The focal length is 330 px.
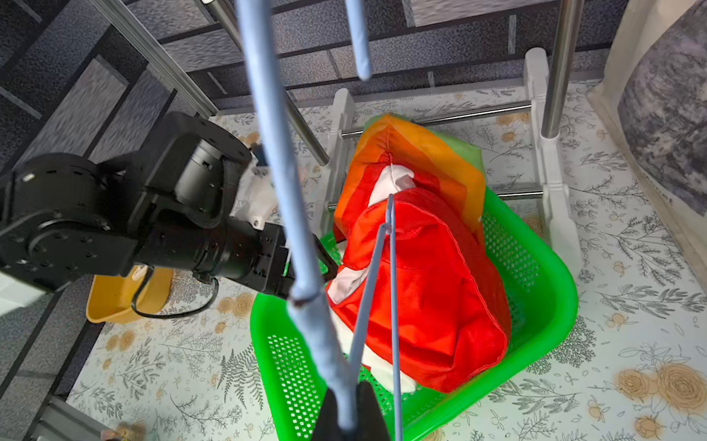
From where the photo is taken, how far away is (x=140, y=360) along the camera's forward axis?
0.64 metres

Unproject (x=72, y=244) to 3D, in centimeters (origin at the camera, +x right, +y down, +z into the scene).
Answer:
(-18.9, 1.5, 21.8)

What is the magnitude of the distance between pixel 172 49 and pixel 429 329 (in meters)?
0.86

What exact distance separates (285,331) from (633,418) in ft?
1.42

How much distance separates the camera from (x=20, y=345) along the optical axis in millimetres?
629

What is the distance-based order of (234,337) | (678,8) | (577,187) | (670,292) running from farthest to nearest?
1. (234,337)
2. (577,187)
3. (670,292)
4. (678,8)

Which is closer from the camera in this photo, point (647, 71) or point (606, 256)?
point (647, 71)

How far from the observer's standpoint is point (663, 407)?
368mm

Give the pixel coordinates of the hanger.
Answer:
(270, 118)

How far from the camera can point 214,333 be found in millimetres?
608

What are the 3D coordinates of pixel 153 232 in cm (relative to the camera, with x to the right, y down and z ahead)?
(-16.1, 0.9, 26.1)

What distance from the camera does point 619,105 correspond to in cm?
44.1

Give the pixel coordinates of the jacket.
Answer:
(430, 299)

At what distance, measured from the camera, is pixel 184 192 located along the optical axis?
0.26 m

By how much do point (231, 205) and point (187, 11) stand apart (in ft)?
2.07

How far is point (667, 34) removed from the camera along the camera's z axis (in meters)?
0.35

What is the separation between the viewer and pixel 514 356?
1.156ft

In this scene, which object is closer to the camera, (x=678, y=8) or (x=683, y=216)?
(x=678, y=8)

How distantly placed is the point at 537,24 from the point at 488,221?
0.35 m
